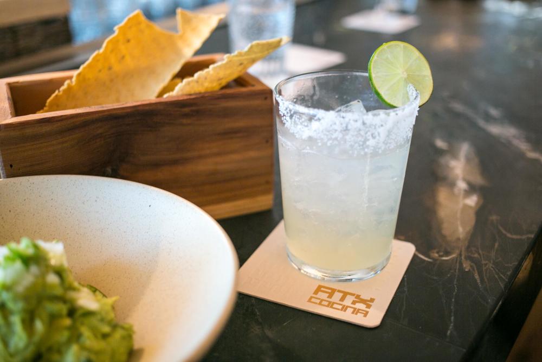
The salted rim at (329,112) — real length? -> 3.3 in.
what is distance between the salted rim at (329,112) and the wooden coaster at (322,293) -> 4.5 in.
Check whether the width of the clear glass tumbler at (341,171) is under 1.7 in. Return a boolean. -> False
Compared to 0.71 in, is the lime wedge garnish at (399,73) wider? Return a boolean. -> True
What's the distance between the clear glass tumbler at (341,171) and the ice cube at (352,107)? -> 2.0 in.
